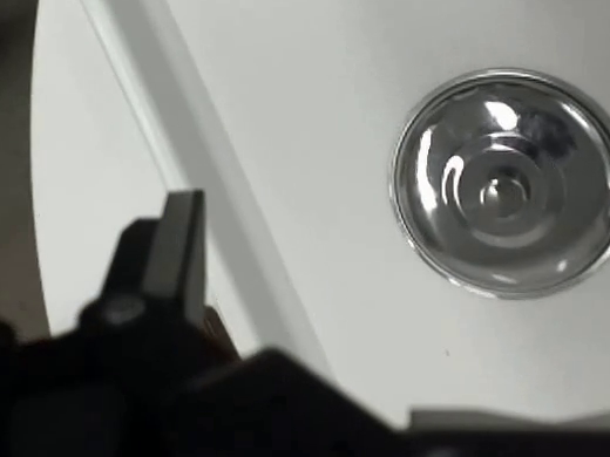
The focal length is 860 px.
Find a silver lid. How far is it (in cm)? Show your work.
Location: (509, 164)
Endpoints: (417, 111), (606, 257)
Size in the image = sqrt((606 - 417)^2 + (257 - 111)^2) = 239 px
Physical size ≈ 9.4 cm
Depth = focal length * physical size / size in the image = 860 * 9.4 / 239 = 33.8 cm
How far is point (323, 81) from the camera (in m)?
0.373
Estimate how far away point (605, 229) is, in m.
0.339
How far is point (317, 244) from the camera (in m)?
0.389
